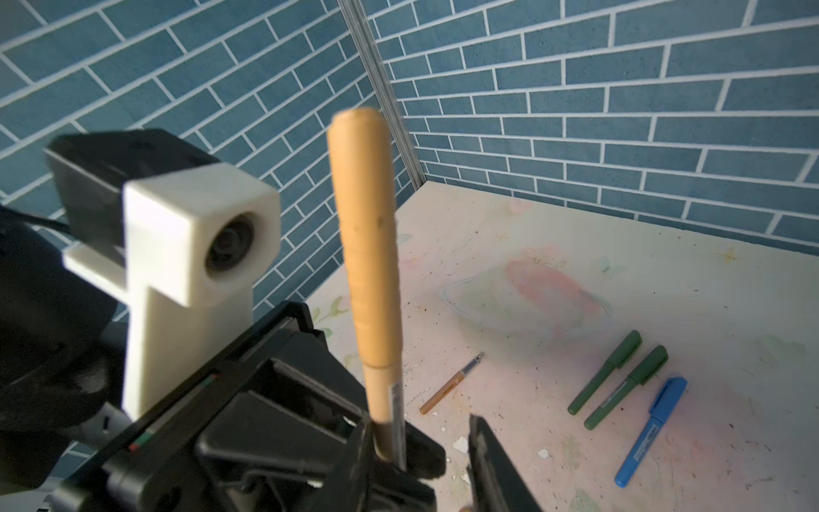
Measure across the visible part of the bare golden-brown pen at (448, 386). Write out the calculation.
Actual size ≈ 12.7 cm
Edge pixels: (420, 413), (484, 353)
Apparent size = sqrt((484 - 420)^2 + (413 - 353)^2) = 88 px
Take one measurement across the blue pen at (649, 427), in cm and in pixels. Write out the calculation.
Actual size ≈ 13.8 cm
Edge pixels: (616, 484), (680, 377)
Apparent size = sqrt((680 - 616)^2 + (484 - 377)^2) = 125 px
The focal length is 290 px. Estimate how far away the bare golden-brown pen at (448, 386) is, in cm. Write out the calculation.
Distance = focal length * actual size / apparent size = 290 * 12.7 / 88 = 41.9 cm
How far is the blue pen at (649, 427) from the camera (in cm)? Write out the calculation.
Distance = focal length * actual size / apparent size = 290 * 13.8 / 125 = 32.0 cm
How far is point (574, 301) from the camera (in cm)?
45.3
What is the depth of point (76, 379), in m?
0.109
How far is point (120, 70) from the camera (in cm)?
43.6
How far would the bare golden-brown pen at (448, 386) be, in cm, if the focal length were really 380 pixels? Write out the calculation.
Distance = focal length * actual size / apparent size = 380 * 12.7 / 88 = 54.8 cm
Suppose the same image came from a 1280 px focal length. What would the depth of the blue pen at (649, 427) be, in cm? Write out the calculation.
Distance = focal length * actual size / apparent size = 1280 * 13.8 / 125 = 141.3 cm
